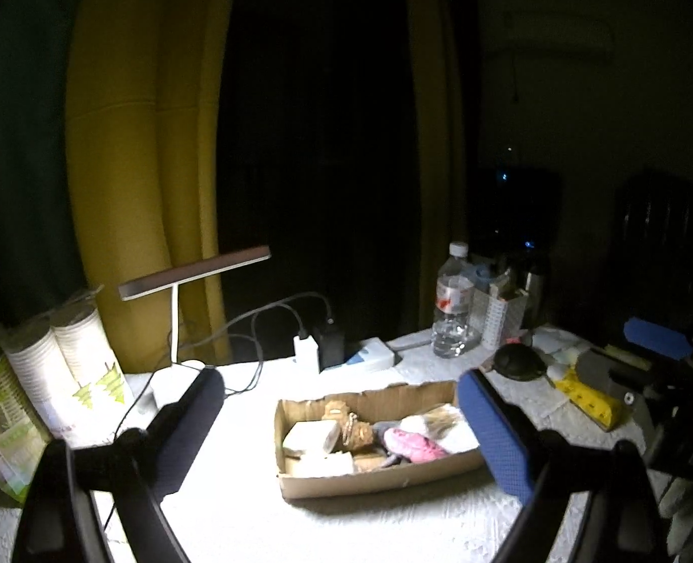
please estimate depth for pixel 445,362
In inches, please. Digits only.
22.3
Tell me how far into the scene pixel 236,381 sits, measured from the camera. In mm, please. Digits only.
492
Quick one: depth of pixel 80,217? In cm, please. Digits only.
36.2
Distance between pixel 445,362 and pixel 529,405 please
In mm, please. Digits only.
191
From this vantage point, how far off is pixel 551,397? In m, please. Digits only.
0.436
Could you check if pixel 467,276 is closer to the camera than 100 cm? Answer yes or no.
yes
